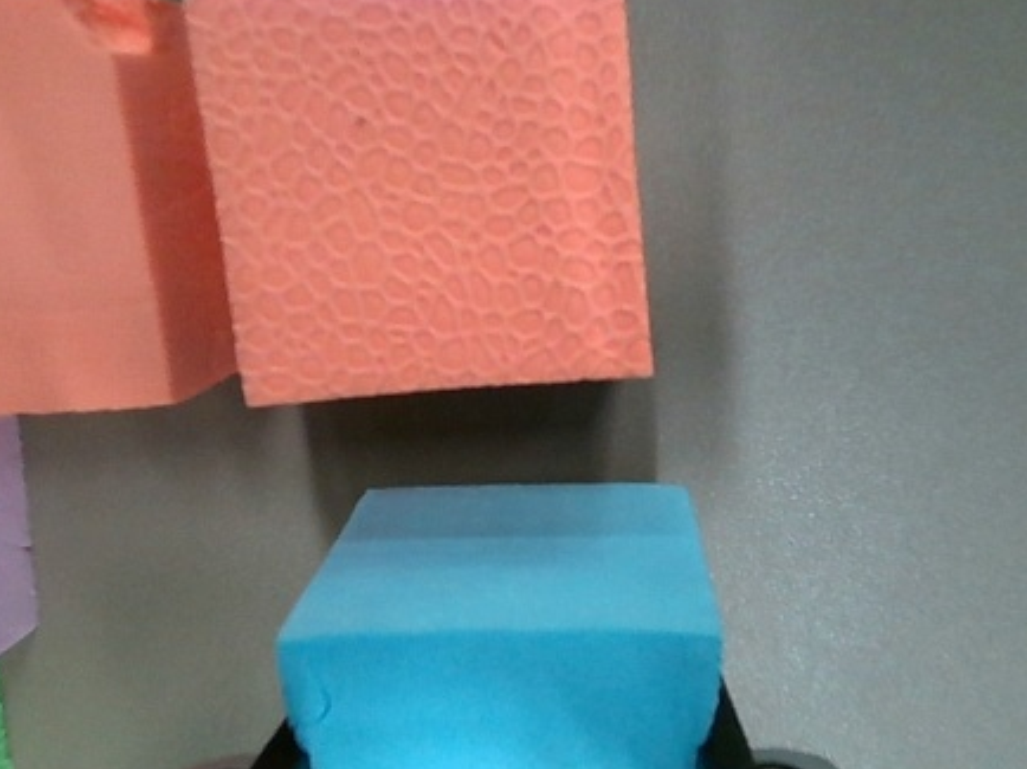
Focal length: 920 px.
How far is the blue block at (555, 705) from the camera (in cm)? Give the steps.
Actual size ≈ 5.6 cm
Endpoints: (287, 705), (715, 705)
Size in the image = 715 − 287 = 428 px
Depth = focal length × actual size ÷ size in the image = 920 × 5.6 ÷ 428 = 12.0 cm
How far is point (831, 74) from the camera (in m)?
0.18
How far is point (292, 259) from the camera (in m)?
0.13
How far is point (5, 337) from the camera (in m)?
0.13
